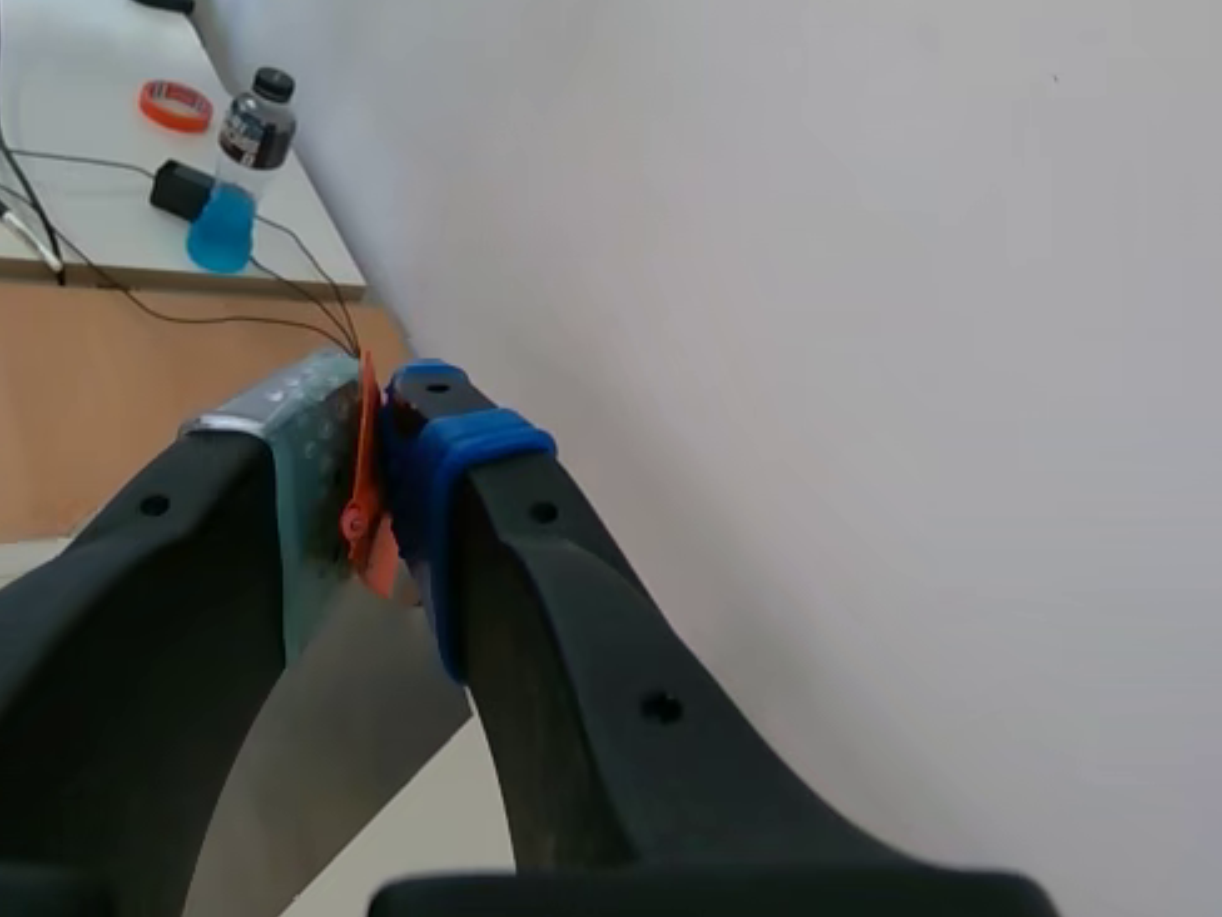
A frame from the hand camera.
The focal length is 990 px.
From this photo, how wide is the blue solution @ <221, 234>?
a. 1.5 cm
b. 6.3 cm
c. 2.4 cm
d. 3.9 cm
b.
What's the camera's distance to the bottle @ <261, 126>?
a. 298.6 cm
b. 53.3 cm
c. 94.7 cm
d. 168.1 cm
c.
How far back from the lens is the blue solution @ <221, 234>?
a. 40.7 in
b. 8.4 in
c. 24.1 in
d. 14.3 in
a.
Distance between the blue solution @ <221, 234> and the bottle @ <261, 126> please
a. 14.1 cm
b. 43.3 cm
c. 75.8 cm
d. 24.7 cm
a.
